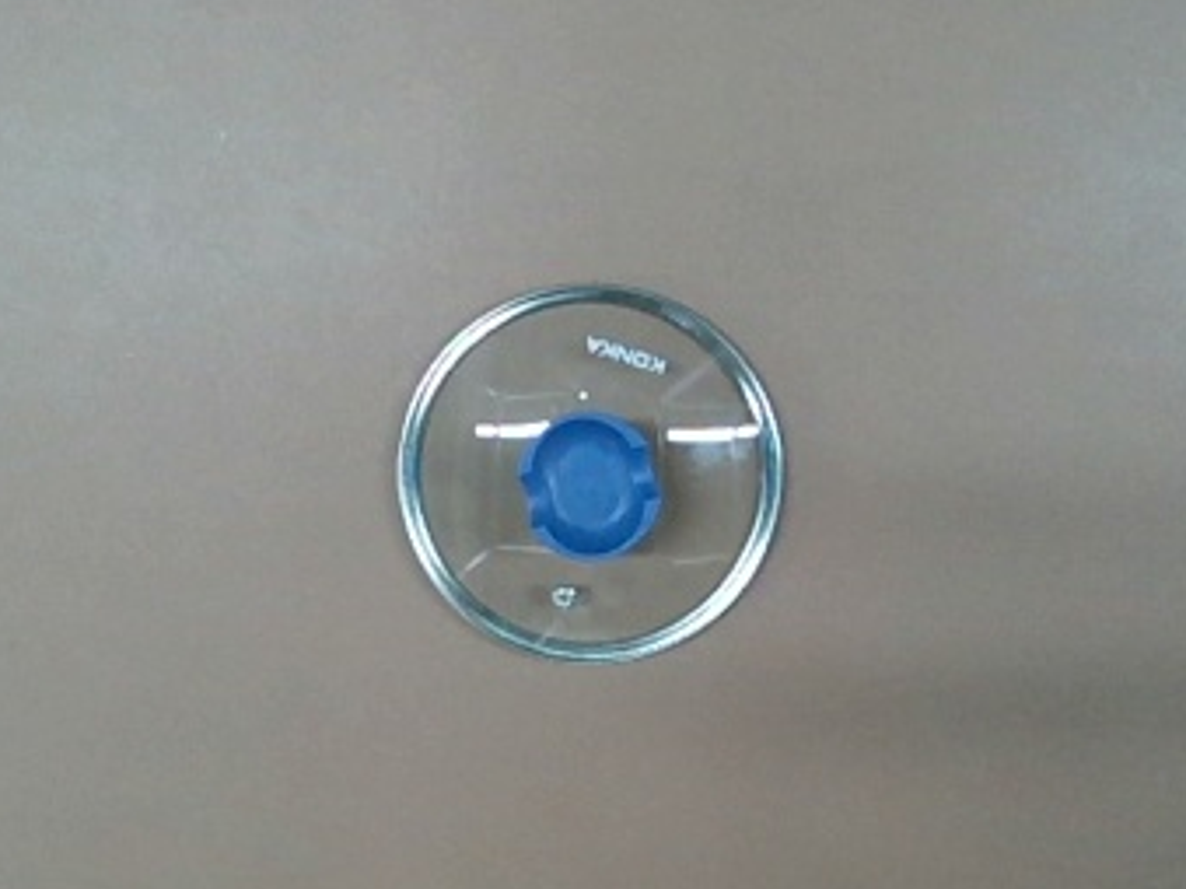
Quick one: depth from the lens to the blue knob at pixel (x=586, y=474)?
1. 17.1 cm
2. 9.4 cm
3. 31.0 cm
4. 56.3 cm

4

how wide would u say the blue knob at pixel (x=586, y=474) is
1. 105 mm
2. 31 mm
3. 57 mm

3

